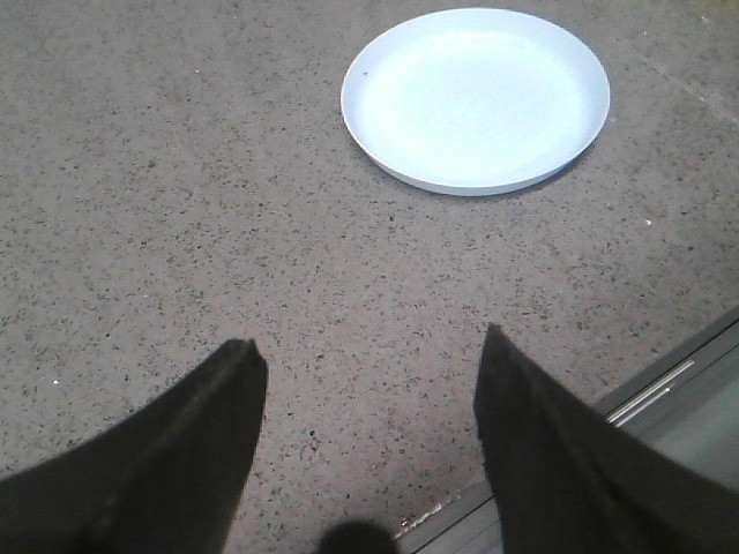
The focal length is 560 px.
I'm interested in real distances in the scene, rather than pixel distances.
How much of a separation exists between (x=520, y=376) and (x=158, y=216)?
33.2 centimetres

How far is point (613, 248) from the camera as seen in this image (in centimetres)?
33.5

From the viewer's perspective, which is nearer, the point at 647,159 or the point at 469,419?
the point at 469,419

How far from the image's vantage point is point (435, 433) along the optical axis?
28.4 centimetres

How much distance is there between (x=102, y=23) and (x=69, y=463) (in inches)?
21.64

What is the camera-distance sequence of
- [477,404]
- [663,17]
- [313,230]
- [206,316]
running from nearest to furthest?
[477,404]
[206,316]
[313,230]
[663,17]

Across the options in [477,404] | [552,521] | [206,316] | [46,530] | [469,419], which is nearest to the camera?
[46,530]

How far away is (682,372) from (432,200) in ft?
0.56

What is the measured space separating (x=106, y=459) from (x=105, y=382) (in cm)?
27.3

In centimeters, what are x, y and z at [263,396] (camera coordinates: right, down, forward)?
(-2.3, 3.1, 12.2)

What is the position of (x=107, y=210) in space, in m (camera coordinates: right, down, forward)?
(-0.179, -0.028, 0.390)

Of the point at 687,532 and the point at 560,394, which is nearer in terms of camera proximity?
the point at 687,532

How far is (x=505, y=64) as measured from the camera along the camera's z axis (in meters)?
0.43

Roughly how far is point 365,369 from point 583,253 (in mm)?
146

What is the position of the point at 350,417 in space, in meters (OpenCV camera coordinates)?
(-0.010, 0.086, 0.293)

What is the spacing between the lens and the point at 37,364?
32.7 cm

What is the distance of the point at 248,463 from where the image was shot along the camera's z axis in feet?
0.37

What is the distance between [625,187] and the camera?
1.179ft

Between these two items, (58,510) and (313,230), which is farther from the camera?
(313,230)

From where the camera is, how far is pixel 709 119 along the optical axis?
385mm

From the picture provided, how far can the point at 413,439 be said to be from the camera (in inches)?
11.17

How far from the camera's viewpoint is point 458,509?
26.3cm

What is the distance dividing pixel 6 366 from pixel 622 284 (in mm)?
355
